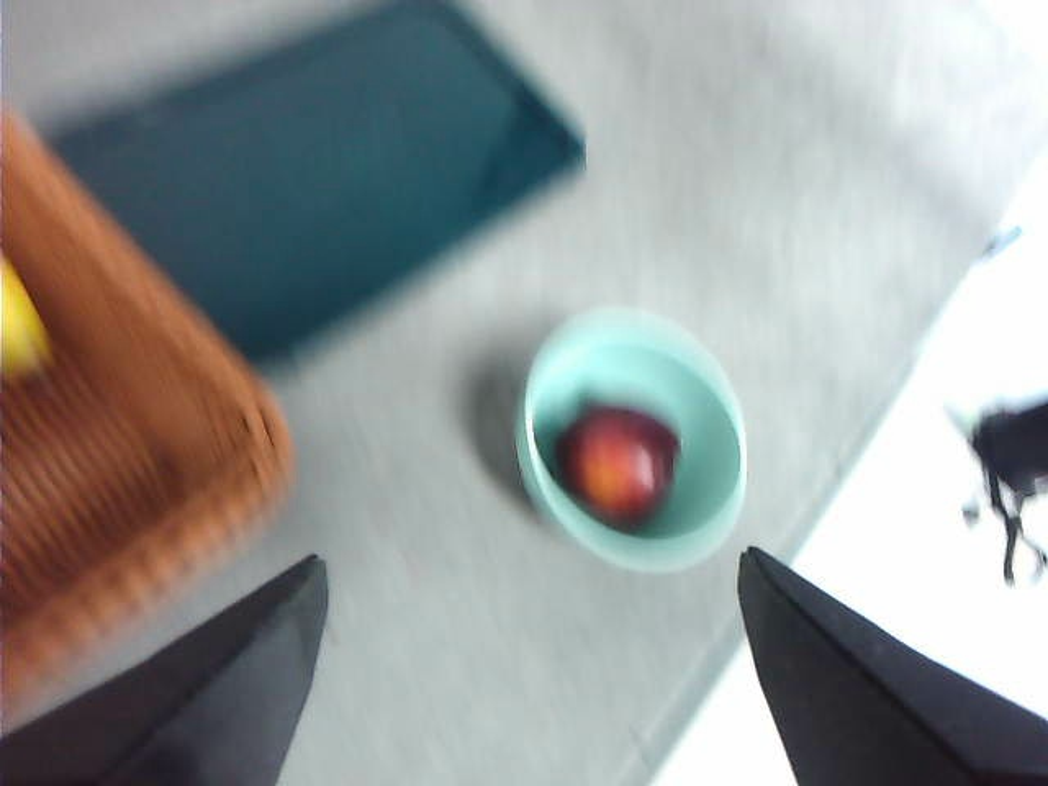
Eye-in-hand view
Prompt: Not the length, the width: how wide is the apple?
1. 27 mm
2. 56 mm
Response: 2.

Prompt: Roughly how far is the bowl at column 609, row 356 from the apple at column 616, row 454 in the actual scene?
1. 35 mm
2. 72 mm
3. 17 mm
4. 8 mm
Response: 2.

